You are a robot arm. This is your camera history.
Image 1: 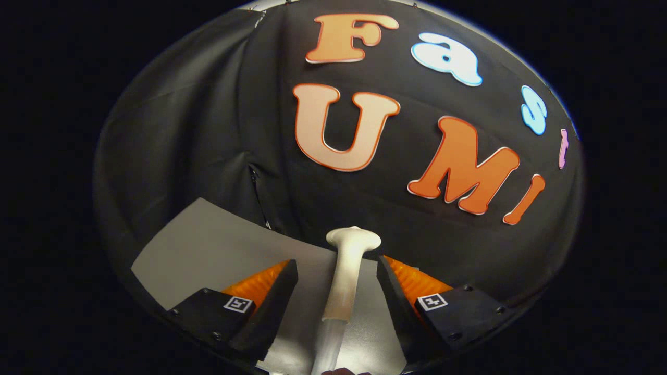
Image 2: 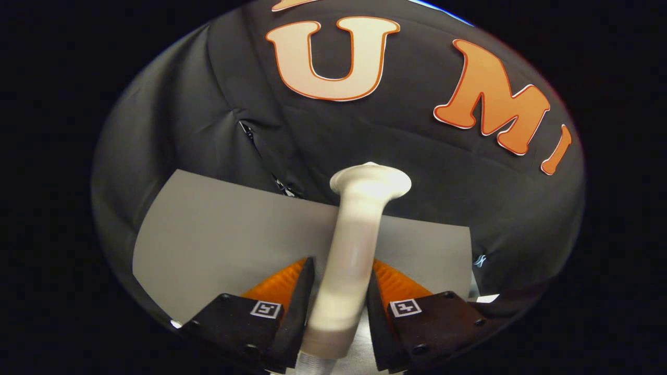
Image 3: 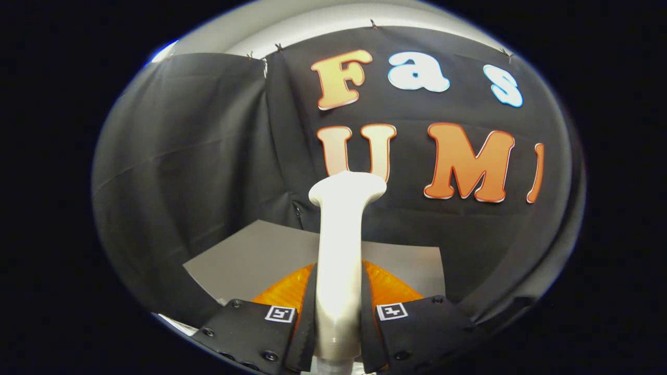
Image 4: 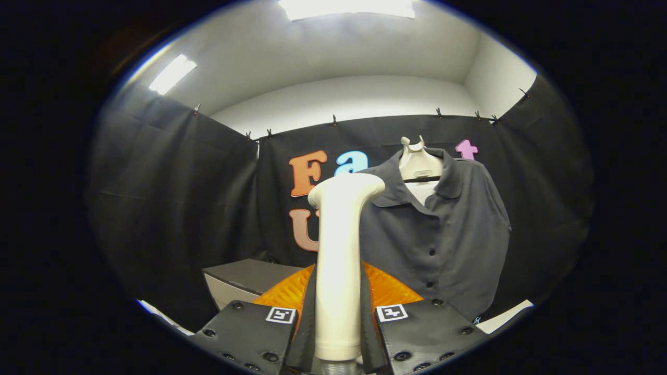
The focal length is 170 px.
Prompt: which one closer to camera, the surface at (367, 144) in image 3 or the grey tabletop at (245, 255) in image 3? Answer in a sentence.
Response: Of the surface at (367, 144) in image 3 and the grey tabletop at (245, 255) in image 3, nearest the camera position is the grey tabletop at (245, 255) in image 3.

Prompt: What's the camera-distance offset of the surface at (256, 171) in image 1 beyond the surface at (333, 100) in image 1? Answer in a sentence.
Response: The depth gap between the surface at (333, 100) in image 1 and the farther surface at (256, 171) in image 1 is 288 millimeters.

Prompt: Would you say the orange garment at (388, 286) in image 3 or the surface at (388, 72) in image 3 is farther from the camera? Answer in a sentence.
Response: Looking at the orange garment at (388, 286) in image 3 and the surface at (388, 72) in image 3, the one further back is the surface at (388, 72) in image 3.

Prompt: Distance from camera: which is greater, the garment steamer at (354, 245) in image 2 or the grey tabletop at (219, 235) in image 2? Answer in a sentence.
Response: Seen from the camera, of the garment steamer at (354, 245) in image 2 and the grey tabletop at (219, 235) in image 2 the further one is the grey tabletop.

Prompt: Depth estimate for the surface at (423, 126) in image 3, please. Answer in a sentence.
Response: The surface at (423, 126) in image 3 has a depth from the camera of 490 millimeters.

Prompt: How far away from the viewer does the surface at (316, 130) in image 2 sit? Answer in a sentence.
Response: Seen from the camera, the surface at (316, 130) in image 2 lies at a depth of 488 millimeters.

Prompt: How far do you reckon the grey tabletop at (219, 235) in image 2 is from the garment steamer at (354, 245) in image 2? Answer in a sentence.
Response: Between the grey tabletop at (219, 235) in image 2 and the garment steamer at (354, 245) in image 2, the distance is 160 millimeters.

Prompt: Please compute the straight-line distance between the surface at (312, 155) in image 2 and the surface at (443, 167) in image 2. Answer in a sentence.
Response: As the crow flies, the surface at (312, 155) in image 2 to the surface at (443, 167) in image 2 is 448 millimeters.

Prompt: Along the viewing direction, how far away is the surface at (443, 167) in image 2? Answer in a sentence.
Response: Seen from the camera, the surface at (443, 167) in image 2 lies at a depth of 429 millimeters.

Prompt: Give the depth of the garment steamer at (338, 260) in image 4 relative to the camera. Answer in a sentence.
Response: Relative to the camera, the garment steamer at (338, 260) in image 4 sits at a depth of 113 millimeters.

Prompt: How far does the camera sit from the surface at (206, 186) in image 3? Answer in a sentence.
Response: In camera coordinates, the surface at (206, 186) in image 3 has a depth of 504 millimeters.

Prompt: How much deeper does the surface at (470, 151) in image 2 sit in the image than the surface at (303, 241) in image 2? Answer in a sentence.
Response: The offset in depth of the surface at (470, 151) in image 2 relative to the surface at (303, 241) in image 2 is 176 millimeters.

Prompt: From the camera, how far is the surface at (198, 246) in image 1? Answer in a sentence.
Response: The surface at (198, 246) in image 1 has a depth from the camera of 230 millimeters.

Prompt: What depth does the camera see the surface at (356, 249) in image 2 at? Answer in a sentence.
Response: The distance from the camera to the surface at (356, 249) in image 2 is 122 millimeters.

